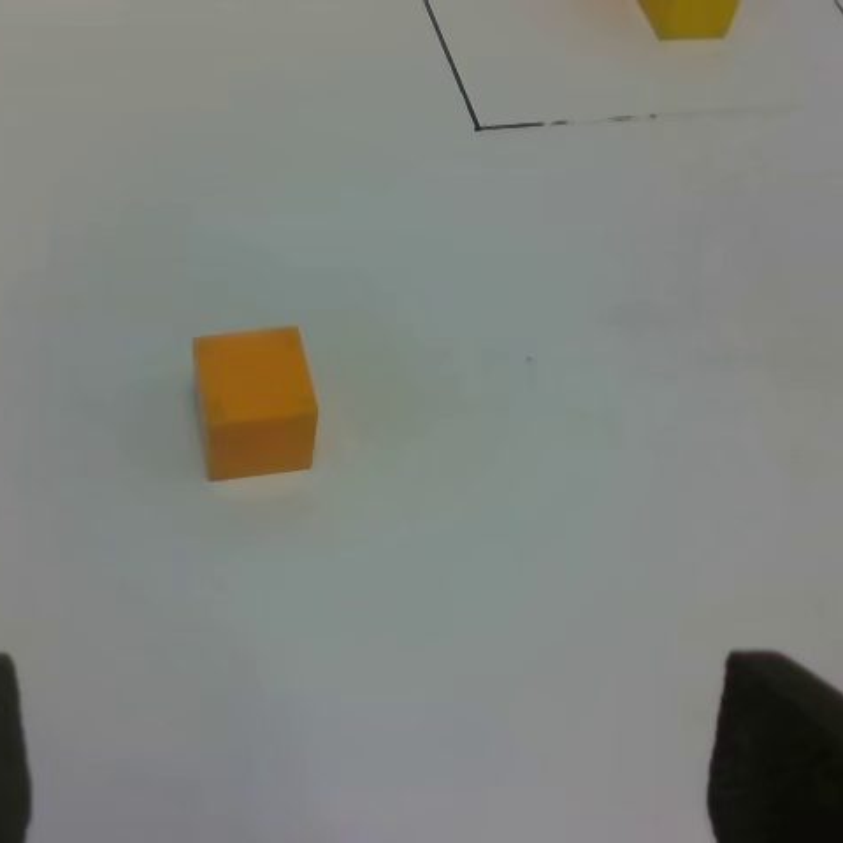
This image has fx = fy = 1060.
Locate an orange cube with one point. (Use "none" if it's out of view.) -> (257, 403)
